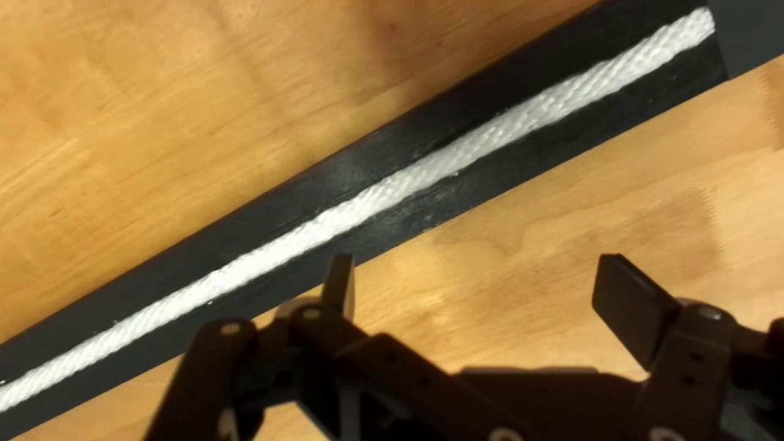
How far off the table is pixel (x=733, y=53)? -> Its height is 5.2 cm.
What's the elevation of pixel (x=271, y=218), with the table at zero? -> Its height is 5.5 cm.
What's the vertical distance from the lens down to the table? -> The camera is at 30.9 cm.
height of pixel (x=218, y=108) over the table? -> It's 0.0 cm up.
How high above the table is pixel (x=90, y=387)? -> It's 5.7 cm up.
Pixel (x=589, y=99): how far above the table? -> It's 5.1 cm up.
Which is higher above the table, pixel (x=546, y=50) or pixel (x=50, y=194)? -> It's pixel (x=546, y=50).
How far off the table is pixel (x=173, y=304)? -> It's 5.6 cm up.
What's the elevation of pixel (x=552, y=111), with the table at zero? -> Its height is 5.2 cm.
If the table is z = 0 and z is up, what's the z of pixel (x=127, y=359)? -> It's 5.7 cm up.
